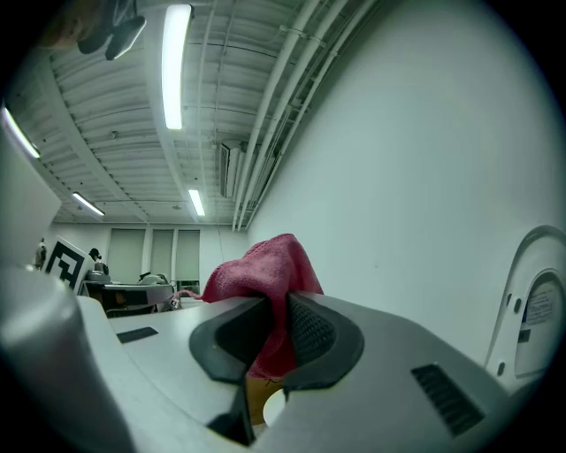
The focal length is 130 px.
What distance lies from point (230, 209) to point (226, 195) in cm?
99.4

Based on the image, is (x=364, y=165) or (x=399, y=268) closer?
(x=399, y=268)

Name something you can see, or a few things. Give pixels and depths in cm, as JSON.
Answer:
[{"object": "cloth", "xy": [266, 266], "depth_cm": 10.4}]

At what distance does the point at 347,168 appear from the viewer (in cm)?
82.3

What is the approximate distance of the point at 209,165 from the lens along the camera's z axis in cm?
201.0

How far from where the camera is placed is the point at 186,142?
4.943 feet

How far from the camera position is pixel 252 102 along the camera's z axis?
1232 millimetres

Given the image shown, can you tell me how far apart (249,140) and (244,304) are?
171.8 centimetres

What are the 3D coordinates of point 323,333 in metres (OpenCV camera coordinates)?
(0.024, 0.062, 0.060)

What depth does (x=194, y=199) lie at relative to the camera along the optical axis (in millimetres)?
2356

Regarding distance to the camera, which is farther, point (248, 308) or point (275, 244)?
point (275, 244)

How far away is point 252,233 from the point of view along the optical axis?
353.5cm

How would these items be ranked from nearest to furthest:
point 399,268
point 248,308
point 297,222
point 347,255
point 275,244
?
1. point 248,308
2. point 275,244
3. point 399,268
4. point 347,255
5. point 297,222

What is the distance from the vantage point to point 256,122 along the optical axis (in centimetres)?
118.4

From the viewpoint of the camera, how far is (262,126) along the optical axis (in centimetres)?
143.0

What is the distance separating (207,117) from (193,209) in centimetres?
238.0

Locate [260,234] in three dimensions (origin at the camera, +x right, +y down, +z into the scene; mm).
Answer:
(-447, 227, 2831)

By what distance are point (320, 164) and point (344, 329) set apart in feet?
3.994
